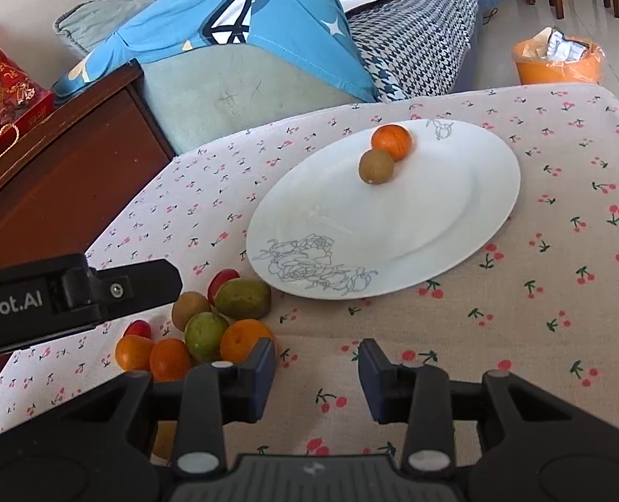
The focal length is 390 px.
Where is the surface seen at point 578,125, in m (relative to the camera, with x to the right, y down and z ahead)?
(0.221, -0.104, 0.256)

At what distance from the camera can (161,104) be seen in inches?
20.75

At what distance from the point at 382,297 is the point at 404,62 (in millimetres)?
495

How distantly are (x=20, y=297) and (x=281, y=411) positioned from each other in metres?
0.142

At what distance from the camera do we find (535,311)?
0.553ft

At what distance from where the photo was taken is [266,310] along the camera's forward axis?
0.243m

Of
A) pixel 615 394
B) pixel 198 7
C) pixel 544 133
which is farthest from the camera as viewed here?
pixel 198 7

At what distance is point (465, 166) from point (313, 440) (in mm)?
210

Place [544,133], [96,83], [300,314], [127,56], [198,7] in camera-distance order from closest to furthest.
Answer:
[300,314]
[544,133]
[198,7]
[96,83]
[127,56]

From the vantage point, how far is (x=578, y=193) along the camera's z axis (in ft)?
0.680

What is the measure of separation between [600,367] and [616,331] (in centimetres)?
2.1

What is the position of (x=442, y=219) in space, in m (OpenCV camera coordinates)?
(0.084, -0.020, 0.239)

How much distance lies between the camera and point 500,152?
0.246 metres

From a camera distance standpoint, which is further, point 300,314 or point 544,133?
point 544,133

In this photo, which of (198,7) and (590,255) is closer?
(590,255)

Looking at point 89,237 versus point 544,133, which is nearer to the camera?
point 544,133

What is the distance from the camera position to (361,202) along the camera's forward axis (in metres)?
0.288

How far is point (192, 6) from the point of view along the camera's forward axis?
0.391 meters

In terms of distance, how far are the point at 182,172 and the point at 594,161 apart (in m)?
0.468

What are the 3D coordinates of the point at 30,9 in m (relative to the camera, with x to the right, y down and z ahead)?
(-0.657, -0.572, 0.614)

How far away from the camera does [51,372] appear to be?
0.948 ft

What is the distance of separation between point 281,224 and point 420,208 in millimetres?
106

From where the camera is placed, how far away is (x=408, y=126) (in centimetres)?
32.9
